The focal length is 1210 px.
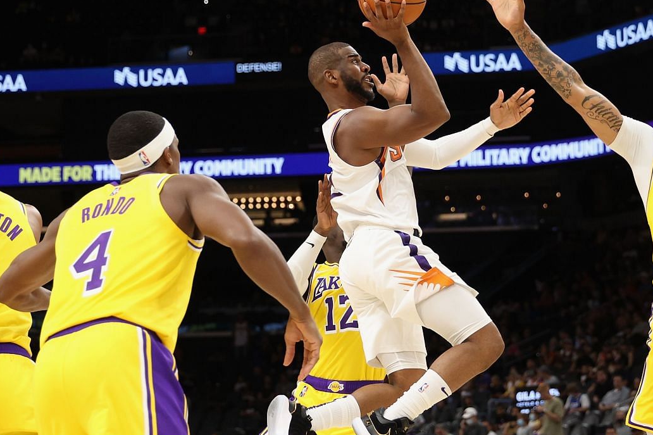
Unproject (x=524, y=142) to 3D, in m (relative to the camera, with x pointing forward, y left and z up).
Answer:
(27.56, -4.55, 1.74)

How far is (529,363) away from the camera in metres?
23.8

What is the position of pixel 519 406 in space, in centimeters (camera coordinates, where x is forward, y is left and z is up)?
(2140, -346, -339)

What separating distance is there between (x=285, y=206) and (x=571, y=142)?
7.77 meters

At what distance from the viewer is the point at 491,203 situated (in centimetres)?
2980

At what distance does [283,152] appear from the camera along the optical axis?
28.4 meters

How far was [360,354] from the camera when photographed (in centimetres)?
696

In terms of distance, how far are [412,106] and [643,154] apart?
1.42 metres

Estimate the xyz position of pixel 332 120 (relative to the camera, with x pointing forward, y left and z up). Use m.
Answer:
(5.66, -0.03, 0.45)

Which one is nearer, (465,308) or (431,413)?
(465,308)

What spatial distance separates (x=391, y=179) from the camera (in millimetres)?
5751

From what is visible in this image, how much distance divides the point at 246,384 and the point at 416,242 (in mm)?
23289

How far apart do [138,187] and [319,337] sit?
2.49ft

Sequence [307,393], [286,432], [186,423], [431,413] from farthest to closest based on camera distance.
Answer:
1. [431,413]
2. [307,393]
3. [286,432]
4. [186,423]

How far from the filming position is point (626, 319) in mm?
23055

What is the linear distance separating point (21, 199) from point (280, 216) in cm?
720

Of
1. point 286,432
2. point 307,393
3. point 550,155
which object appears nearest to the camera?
point 286,432

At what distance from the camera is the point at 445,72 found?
26256 millimetres

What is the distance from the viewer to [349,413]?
5.56 m

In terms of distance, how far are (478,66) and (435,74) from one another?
4.62 feet

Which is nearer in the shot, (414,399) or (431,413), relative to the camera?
(414,399)

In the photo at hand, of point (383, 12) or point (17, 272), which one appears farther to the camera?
point (383, 12)

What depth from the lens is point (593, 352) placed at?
22.9 metres
